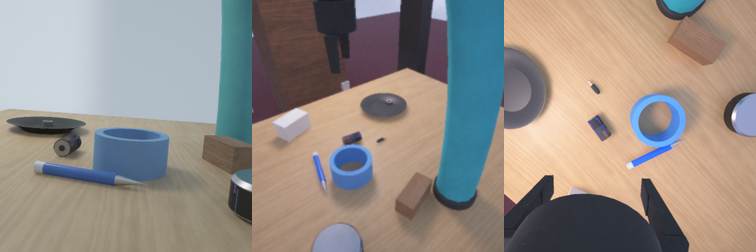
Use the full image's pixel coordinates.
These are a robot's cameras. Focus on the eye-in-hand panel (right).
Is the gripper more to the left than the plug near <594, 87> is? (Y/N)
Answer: N.
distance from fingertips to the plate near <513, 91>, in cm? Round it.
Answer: 30 cm.
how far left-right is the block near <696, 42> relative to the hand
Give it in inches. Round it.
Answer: 6 in to the right.
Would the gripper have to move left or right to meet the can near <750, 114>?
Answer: Right.
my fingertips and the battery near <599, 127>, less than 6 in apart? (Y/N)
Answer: N.
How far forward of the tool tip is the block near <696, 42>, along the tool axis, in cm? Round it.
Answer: 19 cm.
